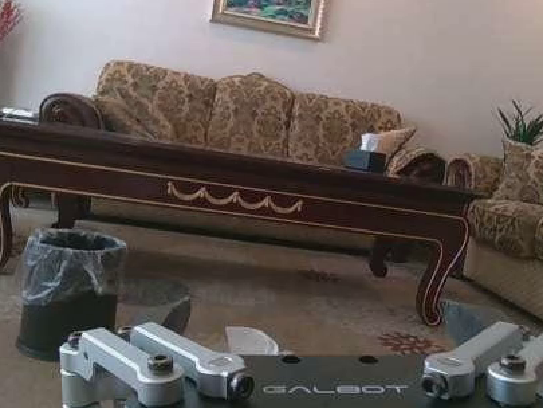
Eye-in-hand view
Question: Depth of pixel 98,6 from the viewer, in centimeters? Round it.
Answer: 363 centimeters.

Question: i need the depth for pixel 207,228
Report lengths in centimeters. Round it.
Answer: 295 centimeters.

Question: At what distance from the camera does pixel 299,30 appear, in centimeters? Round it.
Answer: 373 centimeters.

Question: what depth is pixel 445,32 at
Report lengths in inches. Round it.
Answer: 150 inches.

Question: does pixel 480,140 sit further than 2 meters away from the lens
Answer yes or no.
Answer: Yes.

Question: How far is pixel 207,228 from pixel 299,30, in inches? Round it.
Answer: 66 inches.

